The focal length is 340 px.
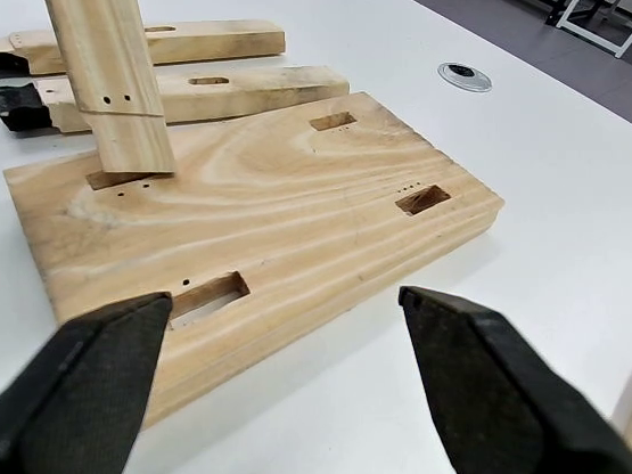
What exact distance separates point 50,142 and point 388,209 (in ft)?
0.711

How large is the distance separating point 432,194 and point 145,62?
17.0 cm

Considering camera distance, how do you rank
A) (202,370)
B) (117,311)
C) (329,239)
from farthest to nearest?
(329,239) → (202,370) → (117,311)

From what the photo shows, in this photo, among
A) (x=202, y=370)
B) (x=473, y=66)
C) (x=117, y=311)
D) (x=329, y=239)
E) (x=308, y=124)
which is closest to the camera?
(x=117, y=311)

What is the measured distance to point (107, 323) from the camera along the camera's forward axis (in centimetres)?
6.7

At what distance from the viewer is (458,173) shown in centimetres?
22.6

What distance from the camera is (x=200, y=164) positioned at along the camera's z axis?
7.58 inches

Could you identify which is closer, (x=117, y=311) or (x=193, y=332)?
(x=117, y=311)

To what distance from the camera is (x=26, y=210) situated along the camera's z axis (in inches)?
6.00

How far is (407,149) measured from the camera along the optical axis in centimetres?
23.4

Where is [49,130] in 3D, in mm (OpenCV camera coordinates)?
(-177, -71, 225)

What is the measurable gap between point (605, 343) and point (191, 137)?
0.857ft

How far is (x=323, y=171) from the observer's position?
0.206 meters

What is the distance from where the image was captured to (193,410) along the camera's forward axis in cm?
13.3

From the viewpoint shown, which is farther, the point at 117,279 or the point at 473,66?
the point at 473,66

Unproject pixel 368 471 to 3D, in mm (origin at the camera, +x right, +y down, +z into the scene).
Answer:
(21, 92, 132)

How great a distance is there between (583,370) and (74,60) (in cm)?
28.7

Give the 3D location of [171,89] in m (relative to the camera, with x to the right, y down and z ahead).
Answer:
(-0.099, -0.100, 0.238)

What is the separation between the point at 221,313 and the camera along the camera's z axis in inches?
5.40

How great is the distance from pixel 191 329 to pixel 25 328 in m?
0.081

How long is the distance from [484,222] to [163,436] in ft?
0.671

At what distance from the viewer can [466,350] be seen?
2.67 inches

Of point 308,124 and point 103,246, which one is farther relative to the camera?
point 308,124
